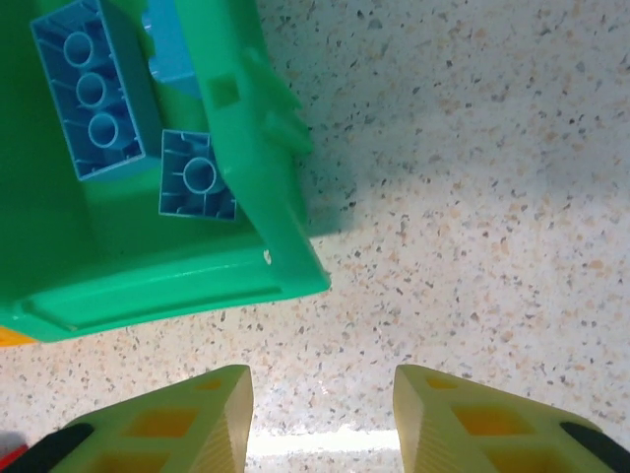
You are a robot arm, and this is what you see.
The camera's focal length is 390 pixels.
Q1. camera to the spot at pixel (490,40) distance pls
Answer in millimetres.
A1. In camera coordinates, the spot at pixel (490,40) has a depth of 139 mm.

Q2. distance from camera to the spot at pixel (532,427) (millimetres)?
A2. From where the picture was taken, the spot at pixel (532,427) is about 62 mm away.

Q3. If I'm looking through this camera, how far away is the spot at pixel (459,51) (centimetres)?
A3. The estimated depth of the spot at pixel (459,51) from the camera is 14.2 cm.

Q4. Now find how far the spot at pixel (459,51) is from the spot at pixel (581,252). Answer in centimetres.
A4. The vector from the spot at pixel (581,252) to the spot at pixel (459,51) has a length of 8.7 cm.

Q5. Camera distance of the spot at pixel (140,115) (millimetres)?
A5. The spot at pixel (140,115) sits 146 mm from the camera.

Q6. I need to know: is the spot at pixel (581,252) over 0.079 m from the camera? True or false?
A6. true

